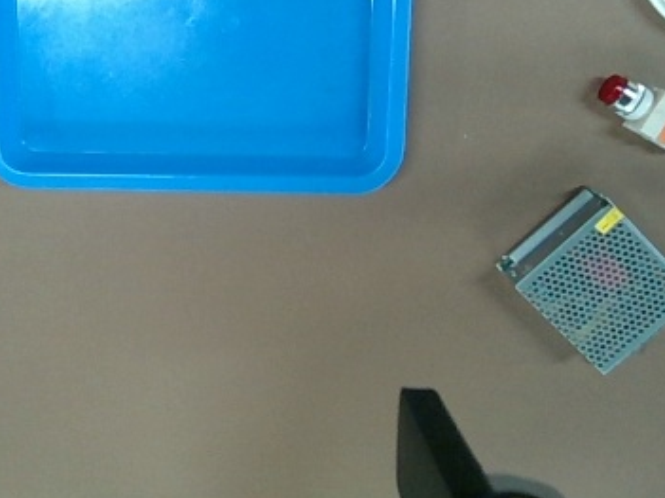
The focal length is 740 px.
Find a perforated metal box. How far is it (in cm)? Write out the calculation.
Pixel: (586, 267)
Opposite edges: (544, 222), (650, 338)
Apparent size = sqrt((650 - 544)^2 + (338 - 222)^2) = 157 px
True size: about 12.4 cm
Distance = focal length * true size / apparent size = 740 * 12.4 / 157 = 58.4 cm
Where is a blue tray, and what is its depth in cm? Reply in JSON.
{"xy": [194, 2], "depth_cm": 58.2}
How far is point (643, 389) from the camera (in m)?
0.632
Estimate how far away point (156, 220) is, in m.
0.619
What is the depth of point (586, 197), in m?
0.590
